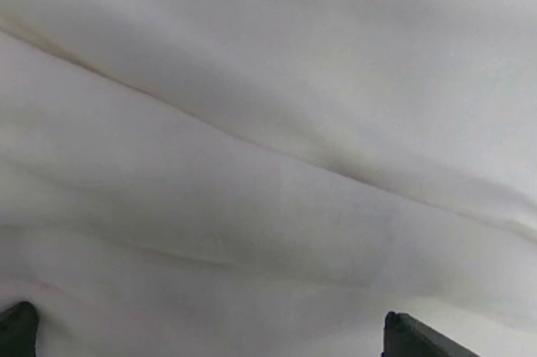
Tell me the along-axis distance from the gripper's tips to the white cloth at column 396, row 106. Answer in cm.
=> Still 5.2 cm.
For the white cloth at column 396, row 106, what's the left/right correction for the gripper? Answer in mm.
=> It comes to 50 mm right.
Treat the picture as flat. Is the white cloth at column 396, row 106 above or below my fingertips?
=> The white cloth at column 396, row 106 appears above the fingertips in the picture.
